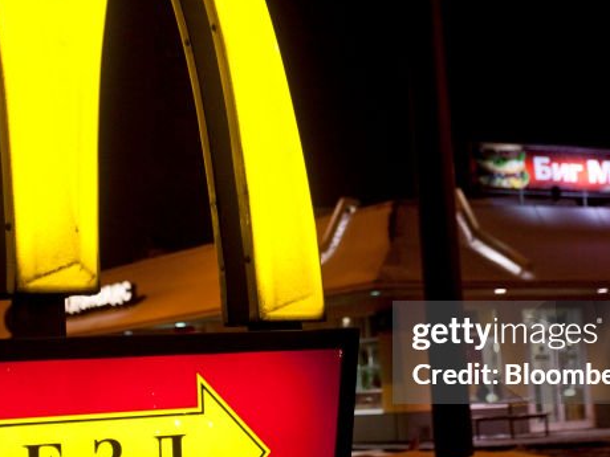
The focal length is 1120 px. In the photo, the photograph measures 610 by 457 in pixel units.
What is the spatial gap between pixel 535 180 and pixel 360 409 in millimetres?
7382

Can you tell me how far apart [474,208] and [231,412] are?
963 inches

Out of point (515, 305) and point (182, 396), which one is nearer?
point (182, 396)

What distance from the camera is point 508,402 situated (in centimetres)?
2699

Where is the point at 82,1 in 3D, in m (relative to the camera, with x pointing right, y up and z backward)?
(-0.63, 0.65, -3.16)

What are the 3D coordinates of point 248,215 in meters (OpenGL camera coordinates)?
(-0.17, 0.04, -3.29)

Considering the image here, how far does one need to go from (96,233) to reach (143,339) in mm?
477

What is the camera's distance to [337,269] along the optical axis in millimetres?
23902

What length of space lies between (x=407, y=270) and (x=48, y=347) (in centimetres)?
2028

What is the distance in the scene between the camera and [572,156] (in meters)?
29.0

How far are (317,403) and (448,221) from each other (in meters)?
13.1

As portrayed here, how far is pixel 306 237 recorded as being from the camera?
3.35 meters

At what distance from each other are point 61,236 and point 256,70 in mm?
841

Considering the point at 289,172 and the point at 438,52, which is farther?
the point at 438,52

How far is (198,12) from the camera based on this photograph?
3515 mm

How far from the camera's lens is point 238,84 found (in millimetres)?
3380

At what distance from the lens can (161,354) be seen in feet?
9.16

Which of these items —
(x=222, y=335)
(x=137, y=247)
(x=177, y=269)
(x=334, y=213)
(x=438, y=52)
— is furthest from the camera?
(x=137, y=247)

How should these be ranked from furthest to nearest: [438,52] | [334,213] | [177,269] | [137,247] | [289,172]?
[137,247] → [177,269] → [334,213] → [438,52] → [289,172]

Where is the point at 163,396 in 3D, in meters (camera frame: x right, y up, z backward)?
(-0.35, -0.42, -2.81)

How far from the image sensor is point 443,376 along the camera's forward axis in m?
15.8

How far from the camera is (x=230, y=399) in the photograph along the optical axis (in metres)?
2.92
